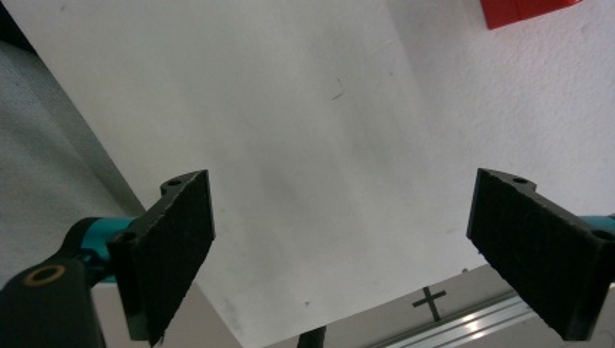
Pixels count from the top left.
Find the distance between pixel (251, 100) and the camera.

0.128 metres.

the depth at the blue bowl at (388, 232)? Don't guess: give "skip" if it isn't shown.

skip

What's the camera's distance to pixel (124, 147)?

0.131 metres.

